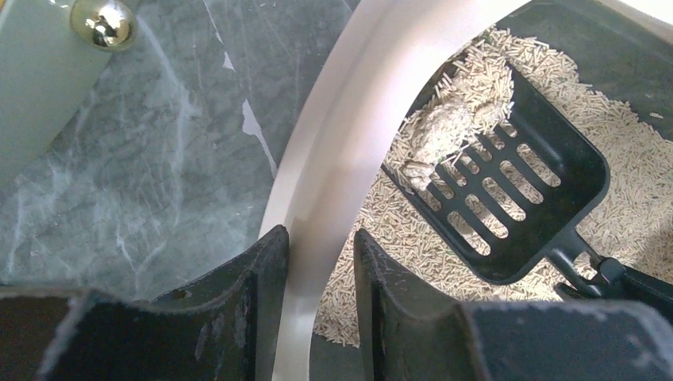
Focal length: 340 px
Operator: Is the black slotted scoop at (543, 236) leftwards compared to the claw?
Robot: No.
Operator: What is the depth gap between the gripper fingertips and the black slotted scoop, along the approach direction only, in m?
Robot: 0.025 m.
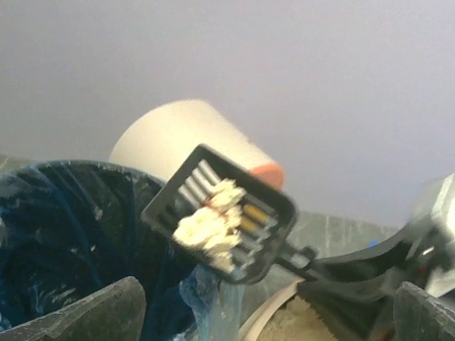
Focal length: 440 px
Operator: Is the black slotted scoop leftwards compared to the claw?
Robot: Yes.
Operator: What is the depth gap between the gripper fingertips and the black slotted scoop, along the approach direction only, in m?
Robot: 0.157 m.
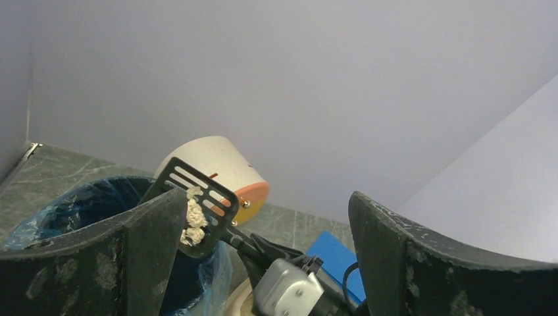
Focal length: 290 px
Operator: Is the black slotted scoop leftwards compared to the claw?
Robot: Yes.
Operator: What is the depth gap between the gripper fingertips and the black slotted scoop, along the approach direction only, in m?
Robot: 0.126 m.
